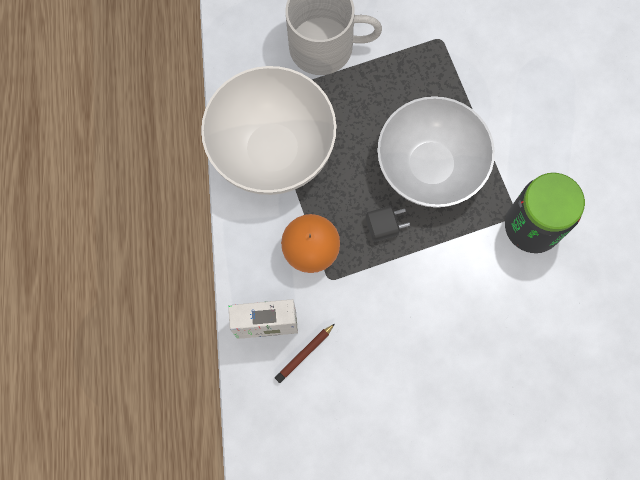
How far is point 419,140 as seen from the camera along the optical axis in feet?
3.64

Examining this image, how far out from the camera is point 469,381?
1037mm

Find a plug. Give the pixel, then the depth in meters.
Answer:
[384,223], 1.064 meters

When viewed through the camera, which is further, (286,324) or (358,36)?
(358,36)

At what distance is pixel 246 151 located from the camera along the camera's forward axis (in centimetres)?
110.9

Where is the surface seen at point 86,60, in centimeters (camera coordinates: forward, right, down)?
(200.5, -55.0, -42.3)

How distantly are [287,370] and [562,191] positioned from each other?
387 millimetres

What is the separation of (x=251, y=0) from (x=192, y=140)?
813 millimetres

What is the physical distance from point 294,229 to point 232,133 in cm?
17.1

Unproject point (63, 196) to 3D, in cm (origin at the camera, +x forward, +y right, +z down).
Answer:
(192.2, -57.9, -9.8)

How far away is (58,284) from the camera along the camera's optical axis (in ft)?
6.14

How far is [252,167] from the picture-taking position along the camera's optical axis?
110.3cm

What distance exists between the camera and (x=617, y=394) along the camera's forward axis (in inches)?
40.60

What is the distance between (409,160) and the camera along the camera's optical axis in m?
1.10

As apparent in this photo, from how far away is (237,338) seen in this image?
41.30 inches

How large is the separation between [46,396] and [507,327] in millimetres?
1135

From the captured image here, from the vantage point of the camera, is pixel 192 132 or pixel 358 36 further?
pixel 192 132

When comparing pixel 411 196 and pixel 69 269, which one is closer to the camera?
pixel 411 196
